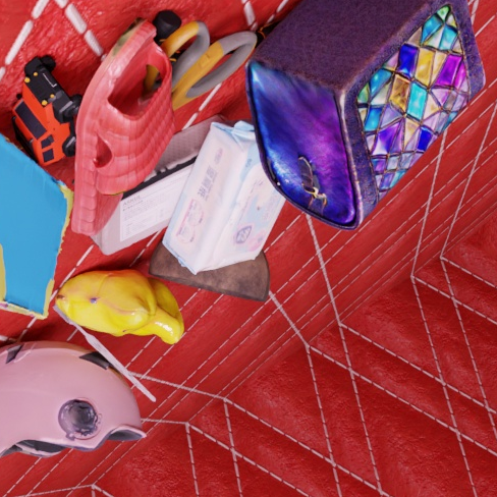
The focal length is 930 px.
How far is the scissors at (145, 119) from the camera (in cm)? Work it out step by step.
Edge pixels: (206, 26), (78, 176)
Real span across the line of sight ~ 17.6 cm
Span in pixels = sqrt((206 - 78)**2 + (176 - 26)**2) = 197 px
Depth = focal length * real span / span in pixels = 930 * 17.6 / 197 = 83.1 cm
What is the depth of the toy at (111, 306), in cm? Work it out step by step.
Edge pixels: (54, 299), (183, 318)
Real span across the line of sight ~ 16.7 cm
Span in pixels = sqrt((183 - 54)**2 + (318 - 299)**2) = 130 px
Depth = focal length * real span / span in pixels = 930 * 16.7 / 130 = 119.5 cm
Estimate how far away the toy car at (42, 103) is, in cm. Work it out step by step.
Edge pixels: (53, 58), (39, 165)
Real span across the line of sight ~ 8.5 cm
Span in pixels = sqrt((53 - 39)**2 + (165 - 58)**2) = 108 px
Depth = focal length * real span / span in pixels = 930 * 8.5 / 108 = 73.2 cm
